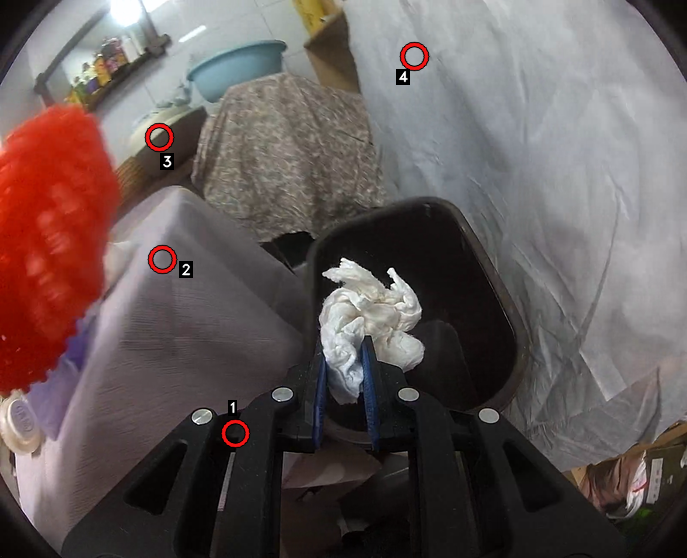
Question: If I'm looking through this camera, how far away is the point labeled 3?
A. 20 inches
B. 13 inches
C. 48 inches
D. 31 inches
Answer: A.

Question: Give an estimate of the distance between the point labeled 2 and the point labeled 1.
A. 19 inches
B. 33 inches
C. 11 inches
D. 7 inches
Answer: D.

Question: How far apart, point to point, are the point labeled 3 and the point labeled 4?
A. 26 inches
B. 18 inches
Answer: A.

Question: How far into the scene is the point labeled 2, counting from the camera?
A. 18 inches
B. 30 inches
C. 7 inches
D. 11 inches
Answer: C.

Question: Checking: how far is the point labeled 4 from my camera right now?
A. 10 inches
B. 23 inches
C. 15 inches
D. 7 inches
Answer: A.

